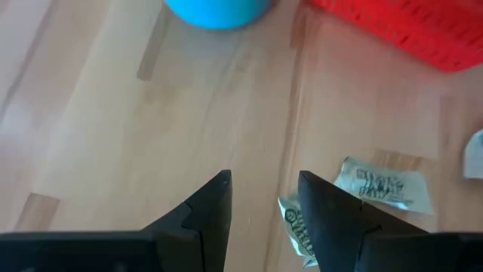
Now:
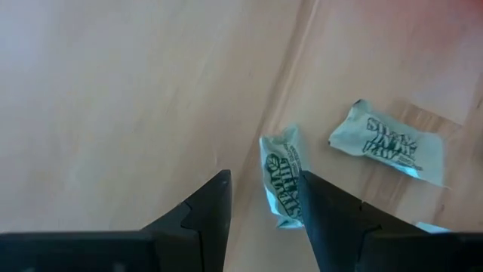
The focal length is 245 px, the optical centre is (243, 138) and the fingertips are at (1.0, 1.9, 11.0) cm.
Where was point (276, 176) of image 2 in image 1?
[296, 225]
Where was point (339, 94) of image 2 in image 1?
[332, 155]
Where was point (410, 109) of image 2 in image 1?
[391, 156]
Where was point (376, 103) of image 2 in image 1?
[361, 156]
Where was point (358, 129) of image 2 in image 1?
[351, 179]
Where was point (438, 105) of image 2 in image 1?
[413, 148]
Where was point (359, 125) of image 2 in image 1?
[351, 175]
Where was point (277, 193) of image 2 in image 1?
[298, 238]
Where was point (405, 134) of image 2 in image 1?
[390, 176]
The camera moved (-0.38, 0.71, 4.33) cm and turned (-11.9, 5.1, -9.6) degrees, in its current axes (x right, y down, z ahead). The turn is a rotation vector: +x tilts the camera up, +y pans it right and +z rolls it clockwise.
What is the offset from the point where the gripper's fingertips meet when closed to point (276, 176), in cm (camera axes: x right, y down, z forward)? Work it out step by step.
Match in image 1: (296, 225)
Lens distortion: small
Corrected for the turn = (296, 225) rotated by (11.9, -5.1, 9.6) degrees = (261, 176)
Parallax in x = 261 - 276 = -15 px
Pixels from centre = 261 - 243 = 18 px
Depth = (focal length * move right - pixels from centre * move ahead) / parallax = (245 * (-0.38) - 18 * 4.33) / (-15) = (-93.1 - 77.94) / (-15) = -171.04 / (-15) = 11.4 cm
Right of the camera = (x - centre x) * depth / focal length = (276 - 243) * 11.4 / 245 = 1.5 cm
Down from the camera = (y - centre y) * depth / focal length = (176 - 138) * 11.4 / 245 = 1.8 cm
Offset = (right, down, depth) - fingertips = (1.5, 1.8, 11.4) - (1.0, 1.9, 11.0) = (0.5, -0.1, 0.4) cm
Between the fingers? yes
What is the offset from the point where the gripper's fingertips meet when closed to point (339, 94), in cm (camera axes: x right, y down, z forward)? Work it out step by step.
Match in image 1: (332, 155)
Lens distortion: small
Corrected for the turn = (332, 155) rotated by (11.9, -5.1, 9.6) degrees = (308, 117)
Parallax in x = 308 - 339 = -31 px
Pixels from centre = 308 - 243 = 65 px
Depth = (focal length * move right - pixels from centre * move ahead) / parallax = (245 * (-0.38) - 65 * 4.33) / (-31) = (-93.1 - 281.45) / (-31) = -374.55 / (-31) = 12.1 cm
Right of the camera = (x - centre x) * depth / focal length = (339 - 243) * 12.1 / 245 = 4.7 cm
Down from the camera = (y - centre y) * depth / focal length = (94 - 138) * 12.1 / 245 = -2.2 cm
Offset = (right, down, depth) - fingertips = (4.7, -2.2, 12.1) - (1.0, 1.9, 11.0) = (3.7, -4.1, 1.1) cm
Between the fingers? no
